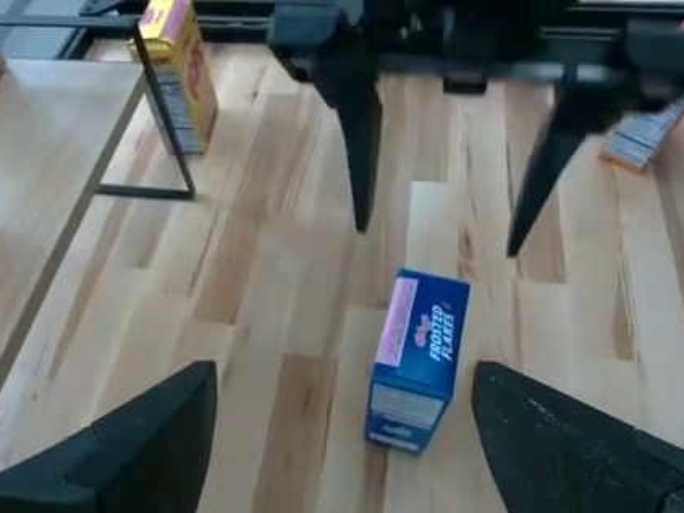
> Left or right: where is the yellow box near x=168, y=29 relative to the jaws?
left
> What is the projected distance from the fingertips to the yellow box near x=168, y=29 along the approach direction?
approx. 39.7 cm
